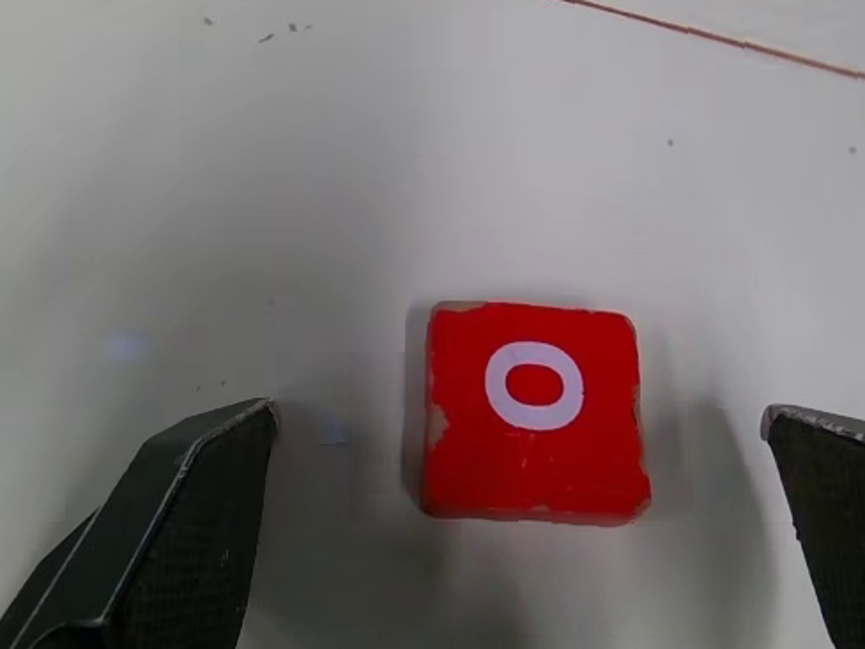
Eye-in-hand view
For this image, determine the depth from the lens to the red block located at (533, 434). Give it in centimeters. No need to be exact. About 10 centimeters.
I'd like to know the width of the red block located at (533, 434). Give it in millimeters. About 31 millimeters.
